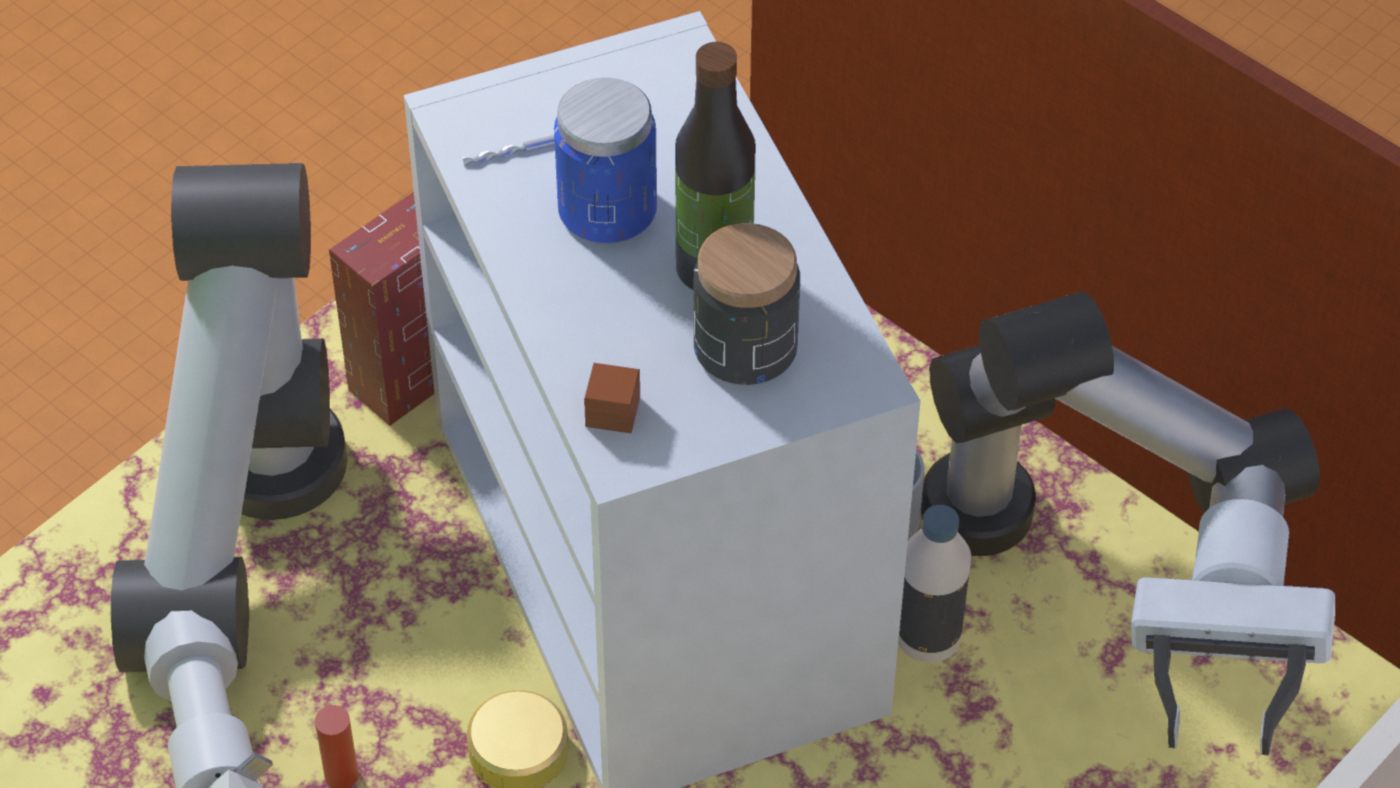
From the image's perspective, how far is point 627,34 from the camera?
2591 millimetres

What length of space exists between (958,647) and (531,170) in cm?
58.9

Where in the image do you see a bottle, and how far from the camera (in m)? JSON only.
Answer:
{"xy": [712, 159], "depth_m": 2.303}

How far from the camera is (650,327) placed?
2.397 m

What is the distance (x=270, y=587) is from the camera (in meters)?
2.777

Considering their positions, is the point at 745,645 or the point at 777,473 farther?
the point at 745,645

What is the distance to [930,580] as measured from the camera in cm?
263.4

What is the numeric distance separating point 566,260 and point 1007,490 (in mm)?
533

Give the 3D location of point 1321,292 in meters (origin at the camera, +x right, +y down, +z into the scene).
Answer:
(0.582, -0.095, 2.937)

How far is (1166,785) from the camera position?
8.704 ft

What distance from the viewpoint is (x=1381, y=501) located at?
306.6cm

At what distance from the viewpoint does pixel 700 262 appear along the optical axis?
7.544ft

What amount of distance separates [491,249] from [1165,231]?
86.2 centimetres

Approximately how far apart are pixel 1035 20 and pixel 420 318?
2.177 feet

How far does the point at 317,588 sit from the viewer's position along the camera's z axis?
2.776m

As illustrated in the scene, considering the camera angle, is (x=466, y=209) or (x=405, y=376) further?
(x=405, y=376)

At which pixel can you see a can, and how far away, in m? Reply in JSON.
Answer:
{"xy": [517, 740], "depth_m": 2.638}

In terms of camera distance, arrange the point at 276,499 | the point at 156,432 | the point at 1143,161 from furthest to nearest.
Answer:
1. the point at 156,432
2. the point at 1143,161
3. the point at 276,499

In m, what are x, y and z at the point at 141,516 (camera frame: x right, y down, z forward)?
(-0.503, 0.110, 2.824)
